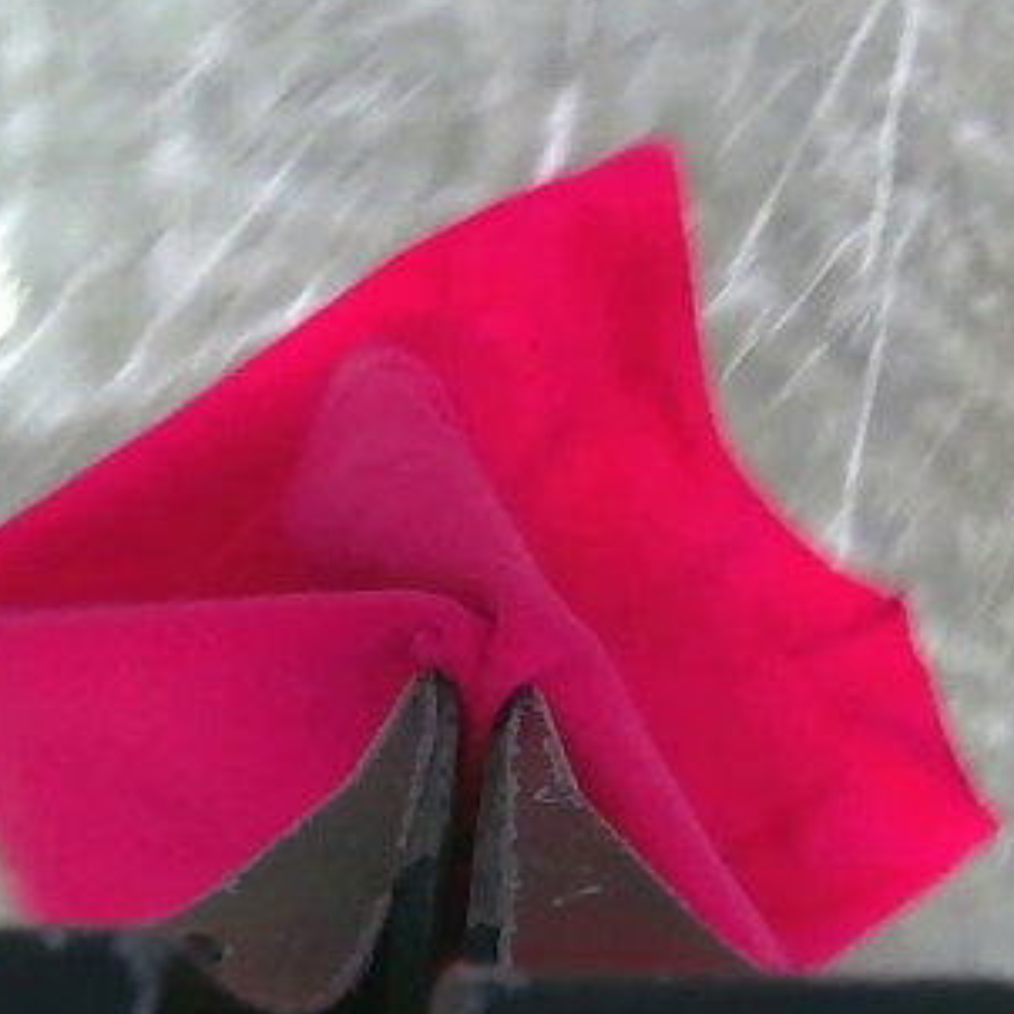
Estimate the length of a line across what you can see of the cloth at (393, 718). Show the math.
Actual size ~ 21.3 cm
Opposite edges: (30, 906), (779, 521)
Size in pixels = sqrt((779 - 30)**2 + (906 - 521)**2) = 842 px
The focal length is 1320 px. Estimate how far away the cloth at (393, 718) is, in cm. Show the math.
Distance from the camera = focal length * actual size / size in pixels = 1320 * 21.3 / 842 = 33.4 cm
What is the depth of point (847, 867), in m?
0.37
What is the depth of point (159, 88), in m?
0.30
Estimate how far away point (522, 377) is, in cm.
32.8
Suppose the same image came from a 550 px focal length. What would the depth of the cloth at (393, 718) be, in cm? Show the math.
Distance from the camera = focal length * actual size / size in pixels = 550 * 21.3 / 842 = 13.9 cm
